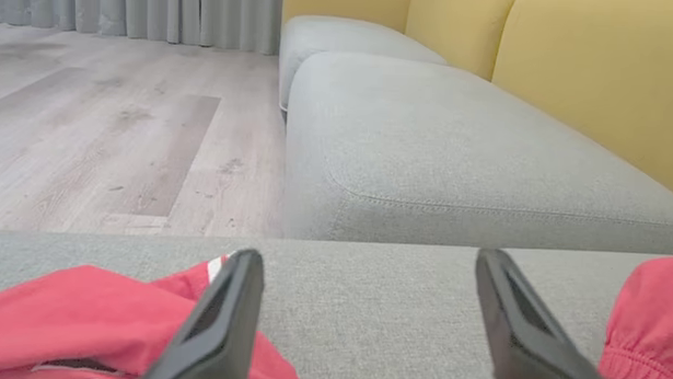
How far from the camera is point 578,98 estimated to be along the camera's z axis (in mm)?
1151

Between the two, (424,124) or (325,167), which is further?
(424,124)

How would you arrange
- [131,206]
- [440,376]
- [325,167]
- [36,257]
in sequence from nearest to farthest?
[440,376] → [36,257] → [325,167] → [131,206]

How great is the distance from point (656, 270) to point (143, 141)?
1614mm

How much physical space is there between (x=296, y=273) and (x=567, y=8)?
3.850ft

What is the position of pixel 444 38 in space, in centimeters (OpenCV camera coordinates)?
(41.3, -57.0, 205.6)

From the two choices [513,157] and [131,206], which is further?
[131,206]

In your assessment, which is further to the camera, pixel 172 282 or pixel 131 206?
pixel 131 206

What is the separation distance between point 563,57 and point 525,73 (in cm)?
17.7

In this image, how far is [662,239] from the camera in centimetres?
67.4

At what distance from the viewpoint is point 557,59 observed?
1265mm

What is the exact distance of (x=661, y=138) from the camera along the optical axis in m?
0.878

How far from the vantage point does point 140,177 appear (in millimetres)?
1418

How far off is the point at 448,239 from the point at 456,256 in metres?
0.211

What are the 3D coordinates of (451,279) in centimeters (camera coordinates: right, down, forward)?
(8.1, 6.4, 37.2)

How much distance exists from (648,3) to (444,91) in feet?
1.343

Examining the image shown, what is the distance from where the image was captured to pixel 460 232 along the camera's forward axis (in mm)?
632

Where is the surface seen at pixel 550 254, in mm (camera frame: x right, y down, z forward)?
(182, 55, 444)

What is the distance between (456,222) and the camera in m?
0.634

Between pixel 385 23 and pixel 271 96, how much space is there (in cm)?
75.5

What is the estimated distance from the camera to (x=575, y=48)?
119.2 centimetres

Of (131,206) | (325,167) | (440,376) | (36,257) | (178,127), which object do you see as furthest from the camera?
(178,127)

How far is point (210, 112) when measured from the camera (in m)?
2.080
